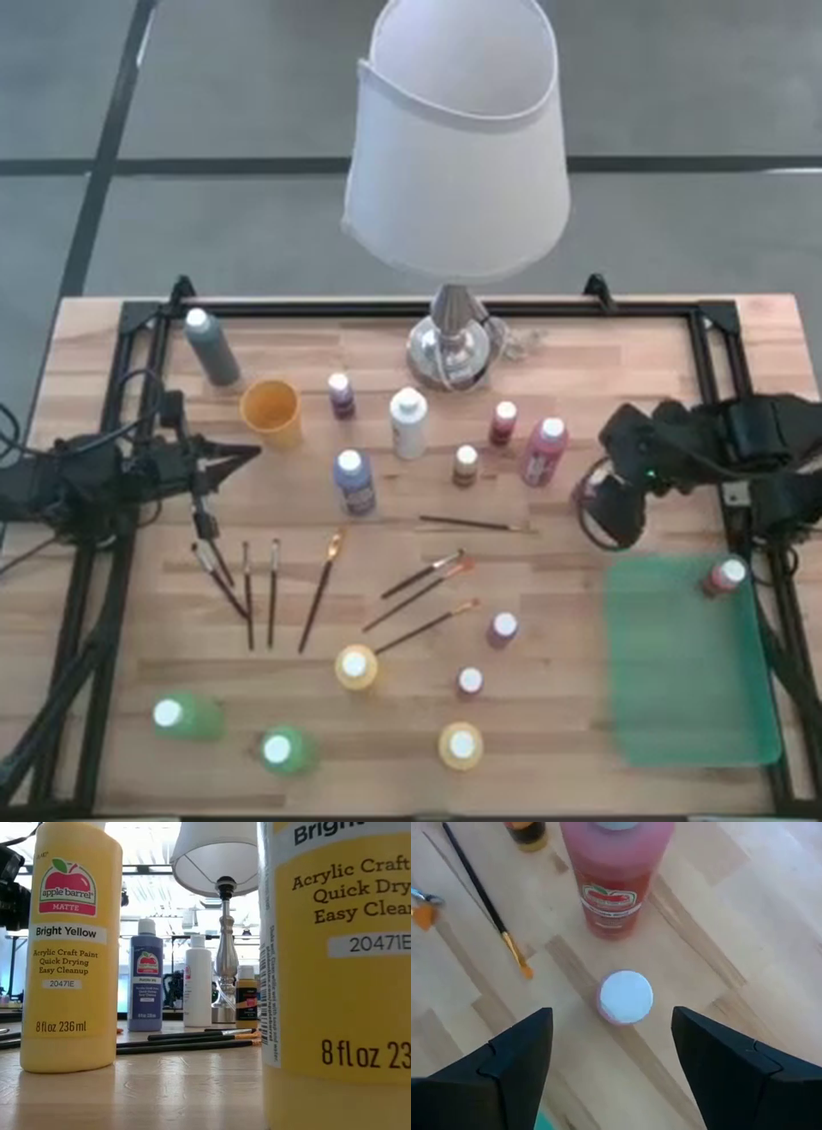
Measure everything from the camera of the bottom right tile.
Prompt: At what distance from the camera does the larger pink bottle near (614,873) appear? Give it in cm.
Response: Approximately 12 cm.

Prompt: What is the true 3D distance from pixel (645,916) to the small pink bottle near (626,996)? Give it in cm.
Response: Approximately 13 cm.

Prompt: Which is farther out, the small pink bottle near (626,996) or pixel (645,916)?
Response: Pixel (645,916).

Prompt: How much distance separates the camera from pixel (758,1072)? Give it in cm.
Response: Approximately 6 cm.

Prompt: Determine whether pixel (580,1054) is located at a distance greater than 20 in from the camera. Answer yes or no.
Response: No.

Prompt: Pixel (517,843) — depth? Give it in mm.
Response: Approximately 245 mm.

